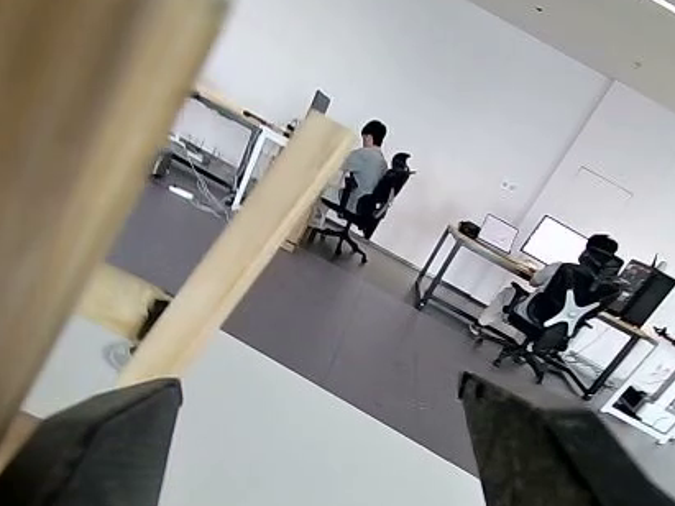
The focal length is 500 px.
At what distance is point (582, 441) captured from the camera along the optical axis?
2.57 inches

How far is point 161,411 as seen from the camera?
0.282 ft

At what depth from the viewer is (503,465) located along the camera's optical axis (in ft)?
0.260

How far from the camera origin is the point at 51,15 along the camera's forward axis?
0.236 feet

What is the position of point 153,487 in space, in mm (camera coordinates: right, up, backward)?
(-33, -41, -83)

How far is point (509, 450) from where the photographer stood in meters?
0.077

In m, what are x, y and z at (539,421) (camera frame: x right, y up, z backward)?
(0.030, -0.025, -0.070)

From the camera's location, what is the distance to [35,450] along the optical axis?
6.2 centimetres

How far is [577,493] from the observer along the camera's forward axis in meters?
0.060

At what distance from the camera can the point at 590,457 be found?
0.063m

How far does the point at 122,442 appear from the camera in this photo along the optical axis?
0.231ft
